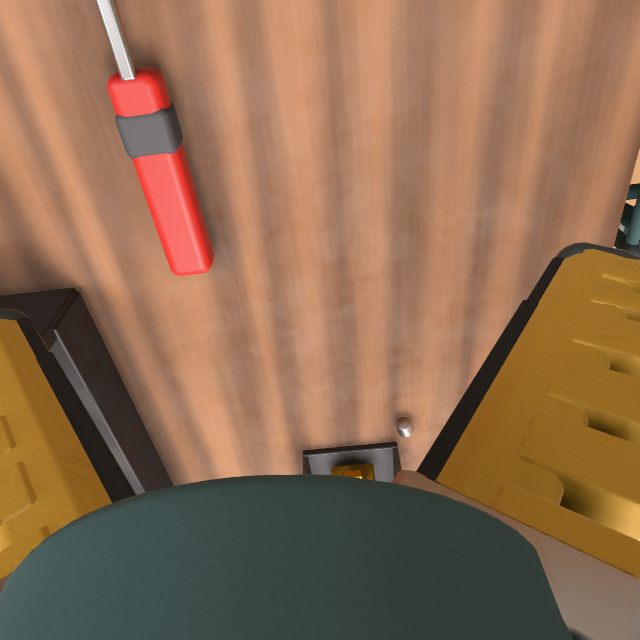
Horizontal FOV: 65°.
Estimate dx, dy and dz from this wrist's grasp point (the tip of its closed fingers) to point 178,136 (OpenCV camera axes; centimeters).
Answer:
(-8.4, -12.0, 20.3)

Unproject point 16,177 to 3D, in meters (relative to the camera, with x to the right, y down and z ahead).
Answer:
(-0.212, -0.099, 0.350)

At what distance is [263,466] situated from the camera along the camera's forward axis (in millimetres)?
549

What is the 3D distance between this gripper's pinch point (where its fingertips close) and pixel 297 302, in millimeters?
302

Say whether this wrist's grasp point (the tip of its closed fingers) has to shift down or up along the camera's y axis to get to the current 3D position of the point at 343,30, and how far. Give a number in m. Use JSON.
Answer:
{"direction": "up", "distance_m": 0.176}

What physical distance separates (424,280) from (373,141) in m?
0.12

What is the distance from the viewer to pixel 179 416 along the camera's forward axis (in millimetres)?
498

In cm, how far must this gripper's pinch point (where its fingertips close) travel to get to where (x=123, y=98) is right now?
24.9

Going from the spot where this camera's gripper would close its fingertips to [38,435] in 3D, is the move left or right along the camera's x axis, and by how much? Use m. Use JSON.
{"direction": "left", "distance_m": 0.037}

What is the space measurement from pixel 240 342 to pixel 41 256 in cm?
17.0

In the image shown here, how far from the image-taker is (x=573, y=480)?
0.200ft

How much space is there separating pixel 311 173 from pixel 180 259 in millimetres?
112

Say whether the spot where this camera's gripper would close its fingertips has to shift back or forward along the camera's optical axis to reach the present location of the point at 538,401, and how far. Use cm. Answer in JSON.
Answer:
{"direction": "back", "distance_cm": 4.7}

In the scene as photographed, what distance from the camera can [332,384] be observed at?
477mm

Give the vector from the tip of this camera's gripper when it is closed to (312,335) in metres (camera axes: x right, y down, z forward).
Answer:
(0.000, 0.011, 0.323)

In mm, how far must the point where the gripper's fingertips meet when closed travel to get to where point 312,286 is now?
294

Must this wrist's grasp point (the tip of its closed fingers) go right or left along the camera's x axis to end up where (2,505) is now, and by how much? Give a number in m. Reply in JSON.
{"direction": "left", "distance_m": 0.036}

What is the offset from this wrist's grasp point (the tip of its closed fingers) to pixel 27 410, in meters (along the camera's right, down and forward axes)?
(-0.042, 0.012, -0.036)

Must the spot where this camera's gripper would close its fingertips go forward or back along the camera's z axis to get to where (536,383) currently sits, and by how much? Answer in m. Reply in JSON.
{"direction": "back", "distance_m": 0.044}

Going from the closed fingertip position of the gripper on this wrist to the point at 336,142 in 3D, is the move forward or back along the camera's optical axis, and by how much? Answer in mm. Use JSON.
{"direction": "forward", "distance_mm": 223}
